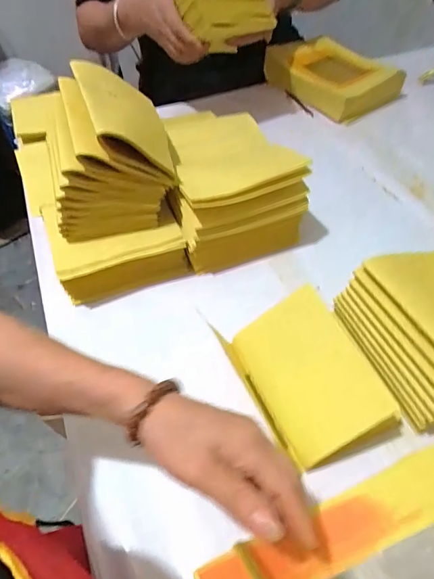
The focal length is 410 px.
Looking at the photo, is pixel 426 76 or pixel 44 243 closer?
pixel 44 243

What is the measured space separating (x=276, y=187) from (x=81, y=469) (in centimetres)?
37.1

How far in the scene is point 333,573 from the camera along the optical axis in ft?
0.995

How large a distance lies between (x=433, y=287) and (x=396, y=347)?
9.2cm

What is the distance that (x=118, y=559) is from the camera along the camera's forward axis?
364 millimetres

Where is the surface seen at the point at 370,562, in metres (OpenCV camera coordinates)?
(0.114, 0.204, 0.308)

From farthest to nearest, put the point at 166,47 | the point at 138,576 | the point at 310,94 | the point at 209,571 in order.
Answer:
the point at 310,94, the point at 166,47, the point at 138,576, the point at 209,571

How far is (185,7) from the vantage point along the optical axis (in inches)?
24.81

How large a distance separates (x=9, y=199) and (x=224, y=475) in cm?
180.6

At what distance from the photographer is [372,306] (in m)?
0.442

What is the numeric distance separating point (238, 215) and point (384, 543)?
35.5cm

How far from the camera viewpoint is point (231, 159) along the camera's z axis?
1.830 ft

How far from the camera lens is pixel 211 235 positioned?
20.06 inches

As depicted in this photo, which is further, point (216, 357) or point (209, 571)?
point (216, 357)

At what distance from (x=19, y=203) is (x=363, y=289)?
1684mm

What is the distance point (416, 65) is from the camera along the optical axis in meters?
0.889

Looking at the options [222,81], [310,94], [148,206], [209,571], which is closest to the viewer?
[209,571]

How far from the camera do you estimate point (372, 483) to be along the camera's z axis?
1.126 ft

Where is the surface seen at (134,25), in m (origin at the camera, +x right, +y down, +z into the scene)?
(-0.145, -0.461, 0.721)

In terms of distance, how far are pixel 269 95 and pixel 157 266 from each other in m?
0.542

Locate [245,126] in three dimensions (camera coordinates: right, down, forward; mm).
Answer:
(41, -241, 609)

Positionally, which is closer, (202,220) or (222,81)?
(202,220)

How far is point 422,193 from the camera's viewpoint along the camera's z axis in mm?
690
